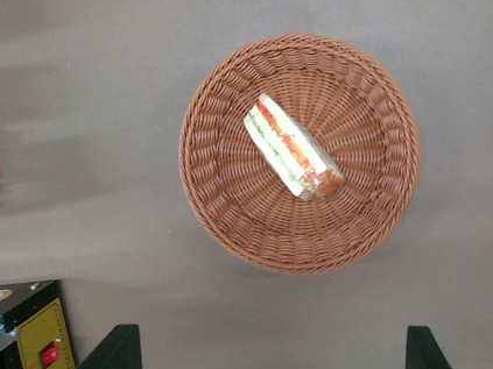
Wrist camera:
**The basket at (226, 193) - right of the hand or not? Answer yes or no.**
no

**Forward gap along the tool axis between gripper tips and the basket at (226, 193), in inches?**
approx. 17.2in

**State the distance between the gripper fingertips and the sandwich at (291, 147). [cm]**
approx. 35.6cm

